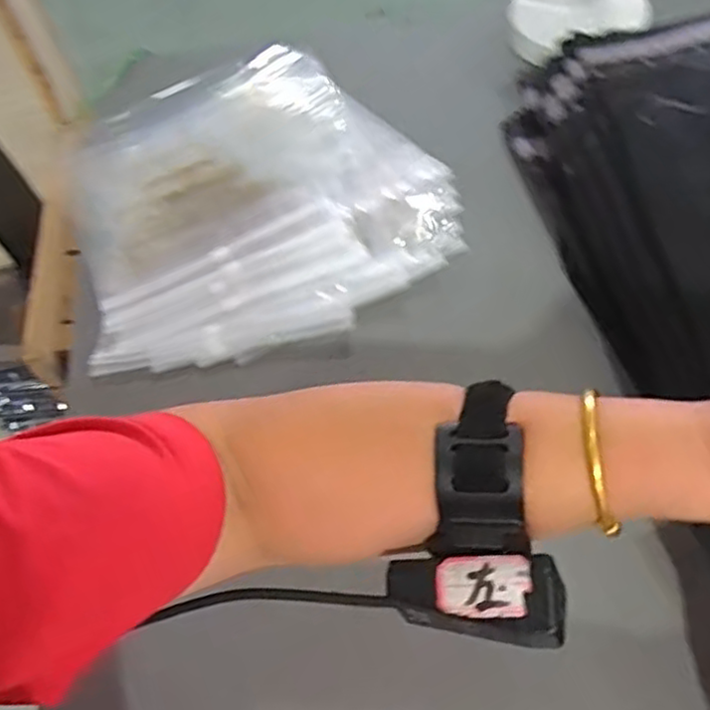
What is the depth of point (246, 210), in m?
0.570
